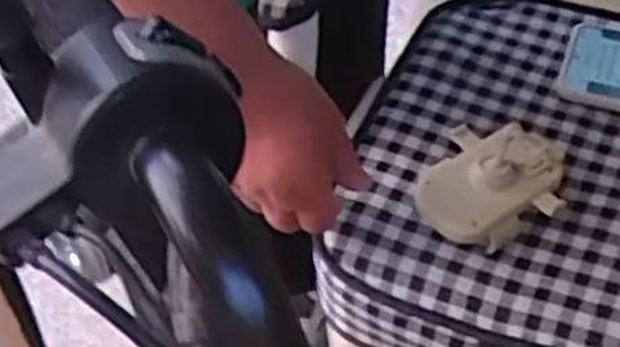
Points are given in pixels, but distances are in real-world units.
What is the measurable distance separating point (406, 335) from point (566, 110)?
213mm

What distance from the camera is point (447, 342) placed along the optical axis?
0.632 metres

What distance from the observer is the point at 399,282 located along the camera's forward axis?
637mm

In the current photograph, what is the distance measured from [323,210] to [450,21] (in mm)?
240

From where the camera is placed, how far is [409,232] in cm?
65.6

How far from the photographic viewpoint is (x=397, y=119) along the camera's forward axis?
718 mm

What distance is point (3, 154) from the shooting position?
0.327 metres

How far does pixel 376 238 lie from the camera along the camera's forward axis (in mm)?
654

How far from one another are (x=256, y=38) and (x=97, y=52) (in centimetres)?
23.9

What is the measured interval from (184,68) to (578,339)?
1.260 ft

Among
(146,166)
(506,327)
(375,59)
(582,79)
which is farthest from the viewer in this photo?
(375,59)

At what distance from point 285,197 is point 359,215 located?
3.72 inches

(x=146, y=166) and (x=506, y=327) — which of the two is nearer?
(x=146, y=166)

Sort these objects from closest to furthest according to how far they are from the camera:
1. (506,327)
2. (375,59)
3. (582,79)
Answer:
(506,327) → (582,79) → (375,59)

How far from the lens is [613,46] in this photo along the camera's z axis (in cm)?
73.8

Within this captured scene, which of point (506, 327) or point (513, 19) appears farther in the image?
point (513, 19)

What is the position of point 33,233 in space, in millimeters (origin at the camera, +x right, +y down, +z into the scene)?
(-85, 19, 302)

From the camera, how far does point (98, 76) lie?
1.022 feet

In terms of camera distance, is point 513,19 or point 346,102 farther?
point 346,102

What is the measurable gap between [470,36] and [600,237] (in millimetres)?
204

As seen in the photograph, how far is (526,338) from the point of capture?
60.8cm

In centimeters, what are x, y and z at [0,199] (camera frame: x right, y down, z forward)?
(-9.8, 0.8, 31.0)

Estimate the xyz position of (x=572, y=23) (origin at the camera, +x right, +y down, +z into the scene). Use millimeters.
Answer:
(209, -120, 757)
